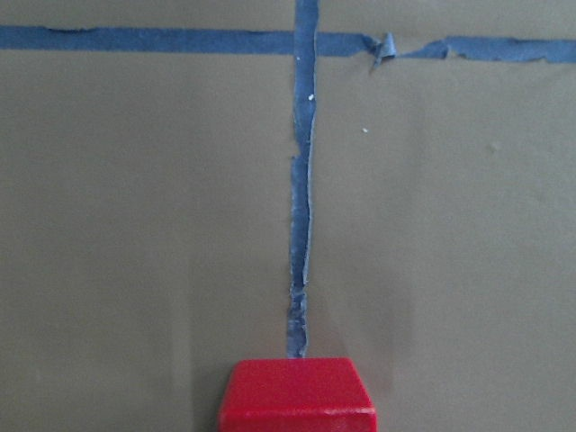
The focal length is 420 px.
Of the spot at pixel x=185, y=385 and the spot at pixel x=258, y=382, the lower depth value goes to the spot at pixel x=258, y=382.
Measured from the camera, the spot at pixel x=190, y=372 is 18 centimetres away.
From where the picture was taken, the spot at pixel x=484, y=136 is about 18 centimetres away.
